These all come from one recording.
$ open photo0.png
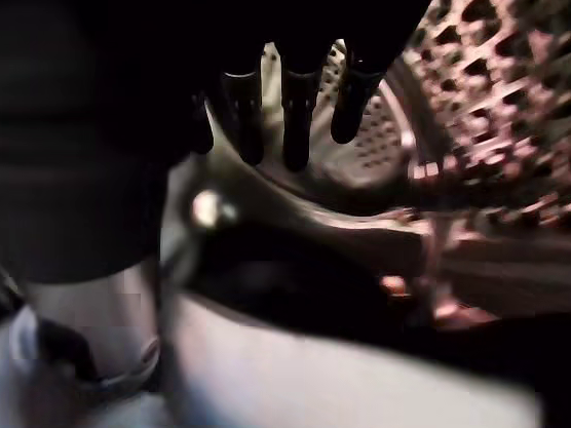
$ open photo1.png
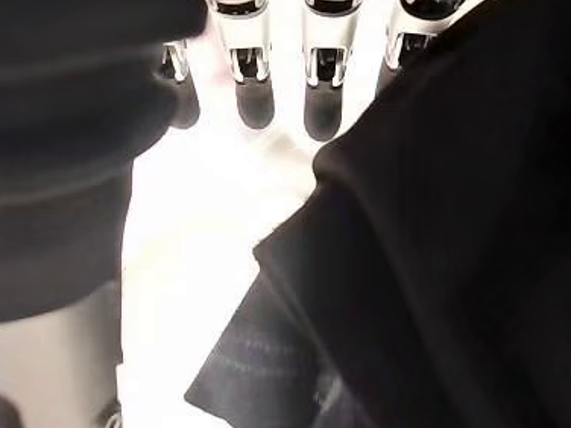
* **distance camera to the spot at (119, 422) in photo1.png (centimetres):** 10
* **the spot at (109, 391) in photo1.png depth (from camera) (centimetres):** 9
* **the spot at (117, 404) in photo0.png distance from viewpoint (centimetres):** 12
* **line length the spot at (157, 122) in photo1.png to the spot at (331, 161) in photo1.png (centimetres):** 5
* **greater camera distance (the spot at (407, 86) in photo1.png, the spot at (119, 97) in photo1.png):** spot at (407, 86) in photo1.png
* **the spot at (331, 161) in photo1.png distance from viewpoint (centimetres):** 10
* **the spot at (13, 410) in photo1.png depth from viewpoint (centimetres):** 8
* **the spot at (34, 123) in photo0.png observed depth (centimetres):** 6
